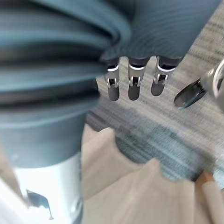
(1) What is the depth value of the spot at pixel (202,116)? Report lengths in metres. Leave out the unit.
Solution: 0.541
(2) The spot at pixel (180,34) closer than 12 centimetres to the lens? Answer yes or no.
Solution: Yes
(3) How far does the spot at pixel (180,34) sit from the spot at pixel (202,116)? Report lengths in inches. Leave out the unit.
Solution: 22.2
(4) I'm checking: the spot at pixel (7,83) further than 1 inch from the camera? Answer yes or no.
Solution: Yes
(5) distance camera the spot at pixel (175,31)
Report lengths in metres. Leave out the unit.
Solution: 0.072
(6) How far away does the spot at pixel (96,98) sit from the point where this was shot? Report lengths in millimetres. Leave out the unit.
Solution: 65
